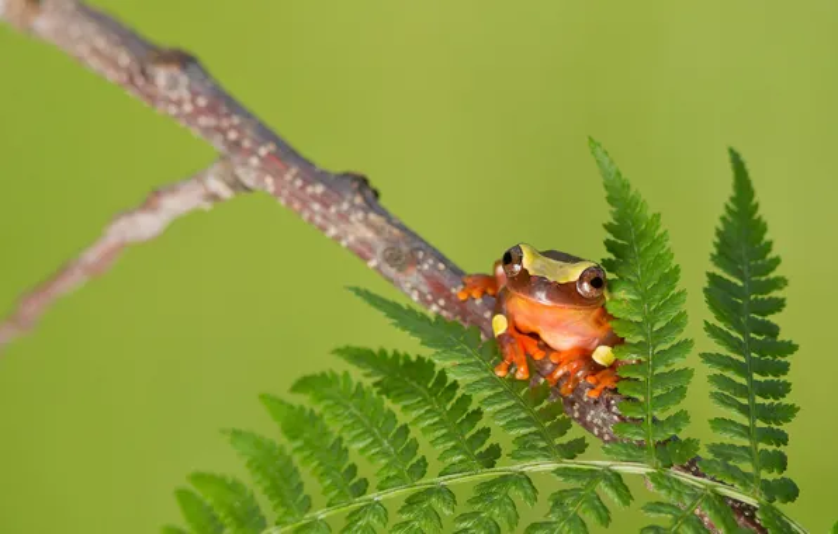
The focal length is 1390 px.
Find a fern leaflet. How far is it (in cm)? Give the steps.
Position in the image: (747, 349)
Opposite edges: (736, 152), (758, 498)
Size in pixels = sqrt((758 - 736)^2 + (498 - 152)^2) = 347 px
Real size: about 3.3 cm
Depth = focal length * real size / size in pixels = 1390 * 3.3 / 347 = 13.2 cm
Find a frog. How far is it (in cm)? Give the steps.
Position in the image: (550, 316)
Opposite edges: (497, 260), (615, 387)
Size in pixels = sqrt((615 - 497)^2 + (387 - 260)^2) = 173 px
Real size: about 1.9 cm
Depth = focal length * real size / size in pixels = 1390 * 1.9 / 173 = 15.3 cm
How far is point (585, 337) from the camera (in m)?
0.153
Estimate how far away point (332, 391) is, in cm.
13.9
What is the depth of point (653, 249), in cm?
13.2
